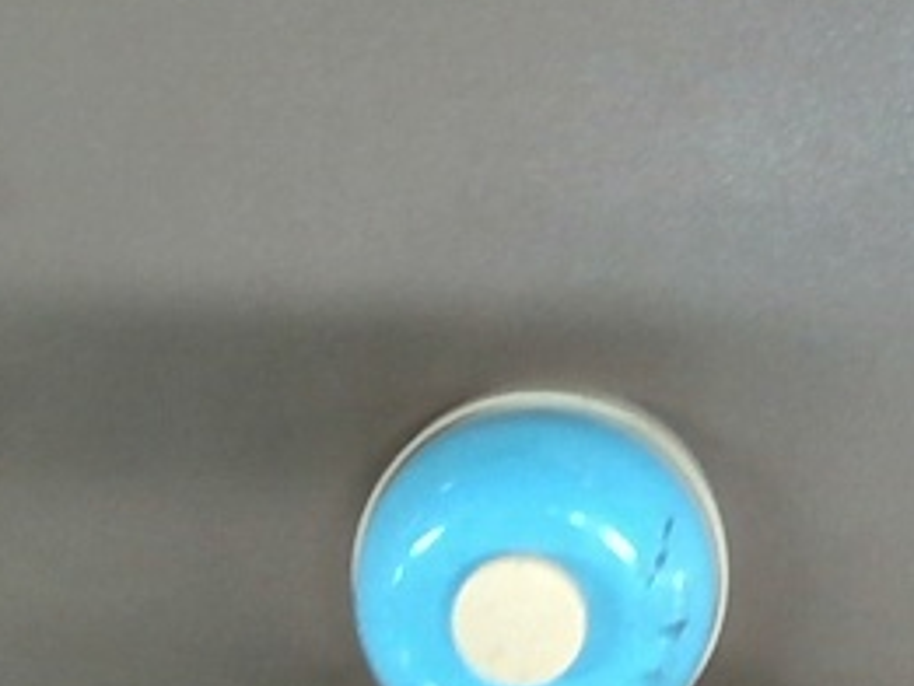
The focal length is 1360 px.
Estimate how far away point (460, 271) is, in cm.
23.7
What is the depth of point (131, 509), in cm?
24.0
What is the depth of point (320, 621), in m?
0.242
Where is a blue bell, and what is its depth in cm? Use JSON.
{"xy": [544, 575], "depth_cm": 20.0}
